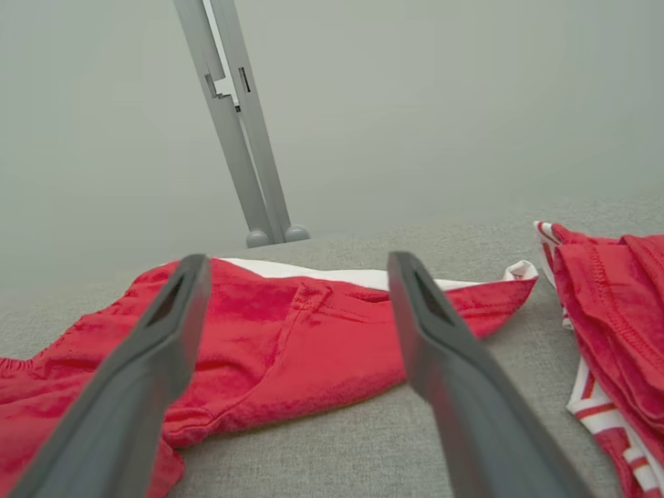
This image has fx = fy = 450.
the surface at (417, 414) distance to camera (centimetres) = 23.8
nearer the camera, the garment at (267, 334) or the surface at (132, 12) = garment at (267, 334)
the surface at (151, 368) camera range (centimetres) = 7.6
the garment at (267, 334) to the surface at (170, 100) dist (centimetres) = 51.4
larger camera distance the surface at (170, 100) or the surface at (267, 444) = surface at (170, 100)
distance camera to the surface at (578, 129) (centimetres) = 66.8
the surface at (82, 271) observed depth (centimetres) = 81.2
